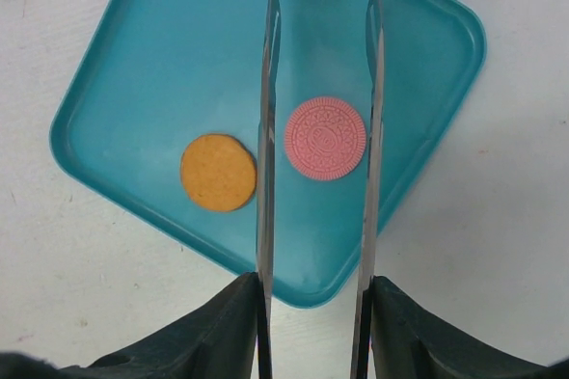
Which side of the pink cookie at pixel (325, 132), right or left, should a spoon go if it must sit between the pink cookie at pixel (325, 132) and the orange round cookie at pixel (217, 169) in the picture?
Answer: Left
When the pink cookie at pixel (325, 132) is pulled away from the orange round cookie at pixel (217, 169), which side of the pink cookie at pixel (325, 132) goes first, right or left?
Answer: Right
